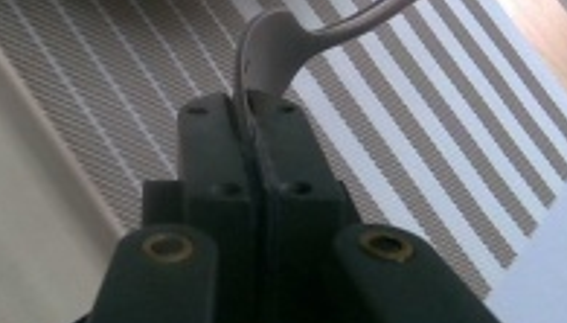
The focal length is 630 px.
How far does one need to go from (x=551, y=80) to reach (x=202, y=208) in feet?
0.955

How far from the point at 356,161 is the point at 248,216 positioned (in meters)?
0.159

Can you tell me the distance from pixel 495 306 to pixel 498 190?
49 mm

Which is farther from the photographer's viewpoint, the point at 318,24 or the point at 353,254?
the point at 318,24

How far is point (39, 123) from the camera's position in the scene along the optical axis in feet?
0.519

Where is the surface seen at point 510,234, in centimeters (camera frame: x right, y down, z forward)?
(8.9, 2.8, 27.4)

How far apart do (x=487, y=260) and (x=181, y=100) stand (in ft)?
0.449

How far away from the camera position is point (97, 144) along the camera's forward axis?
18.0cm

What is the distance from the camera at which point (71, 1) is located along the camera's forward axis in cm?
18.8

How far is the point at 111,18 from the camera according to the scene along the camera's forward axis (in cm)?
19.5

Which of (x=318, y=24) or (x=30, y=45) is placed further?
(x=318, y=24)

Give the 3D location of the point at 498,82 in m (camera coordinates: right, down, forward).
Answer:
(0.097, -0.037, 0.307)

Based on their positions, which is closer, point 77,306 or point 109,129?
point 77,306

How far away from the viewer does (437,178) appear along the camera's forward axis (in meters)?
0.261

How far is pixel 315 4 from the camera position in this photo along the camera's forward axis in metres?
0.254

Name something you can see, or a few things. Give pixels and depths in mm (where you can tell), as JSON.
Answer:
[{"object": "thin metal utensil", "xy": [385, 10]}, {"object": "striped placemat", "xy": [440, 144], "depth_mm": 268}]

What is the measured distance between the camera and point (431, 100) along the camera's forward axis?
0.900 ft

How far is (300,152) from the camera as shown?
92 millimetres
